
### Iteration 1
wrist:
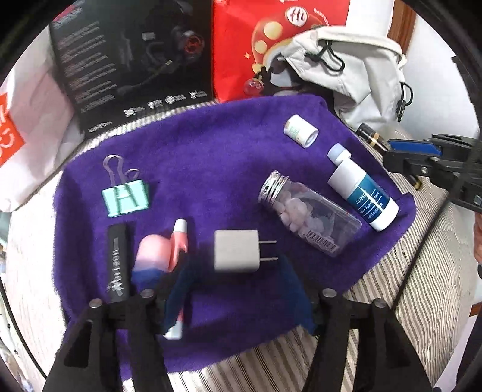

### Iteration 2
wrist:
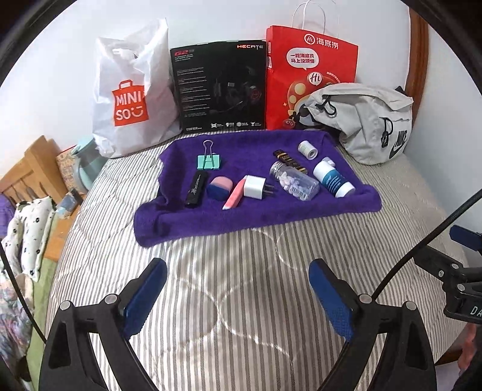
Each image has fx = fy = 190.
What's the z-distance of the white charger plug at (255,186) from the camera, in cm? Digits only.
27.1
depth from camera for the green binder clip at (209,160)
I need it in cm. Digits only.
33.2
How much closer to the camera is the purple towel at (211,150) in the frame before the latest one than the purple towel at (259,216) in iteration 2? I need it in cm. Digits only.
5.0
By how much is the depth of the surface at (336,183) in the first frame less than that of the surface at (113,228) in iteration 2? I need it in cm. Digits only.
11.0
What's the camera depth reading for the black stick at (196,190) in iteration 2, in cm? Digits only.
29.0
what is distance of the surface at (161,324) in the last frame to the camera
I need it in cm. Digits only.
17.3
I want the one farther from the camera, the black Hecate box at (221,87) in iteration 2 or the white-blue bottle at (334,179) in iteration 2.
black Hecate box
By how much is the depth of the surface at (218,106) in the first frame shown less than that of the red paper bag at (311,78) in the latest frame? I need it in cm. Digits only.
13.2
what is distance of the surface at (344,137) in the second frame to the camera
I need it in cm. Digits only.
34.5
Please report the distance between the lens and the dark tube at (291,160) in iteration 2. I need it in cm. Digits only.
33.0
